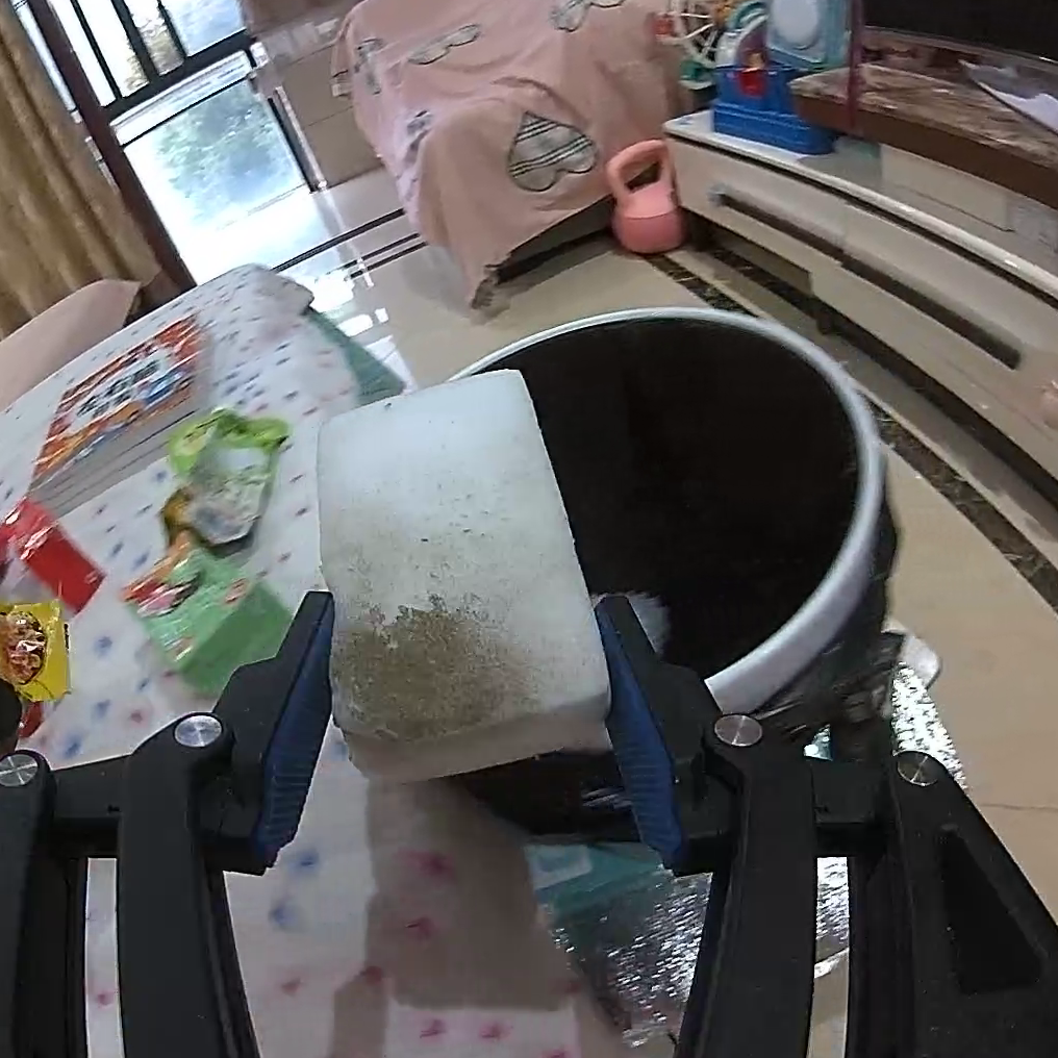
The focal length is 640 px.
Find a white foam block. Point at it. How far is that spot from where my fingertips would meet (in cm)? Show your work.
Where the fingertips would meet: at (466, 619), depth ~ 12.9 cm
White foam block: at (468, 656), depth ~ 9.8 cm
Forward = object depth - fingertip depth = 9.8 - 12.9 = -3.1 cm
Right of the fingertips ~ 0.0 cm
Down from the fingertips ~ -0.3 cm
Distance = sqrt(forward**2 + right**2 + down**2) = sqrt((-3.1)**2 + 0.0**2 + (-0.3)**2) = 3.1 cm
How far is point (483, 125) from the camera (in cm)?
126.8
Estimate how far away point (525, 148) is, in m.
1.298
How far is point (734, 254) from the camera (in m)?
1.293
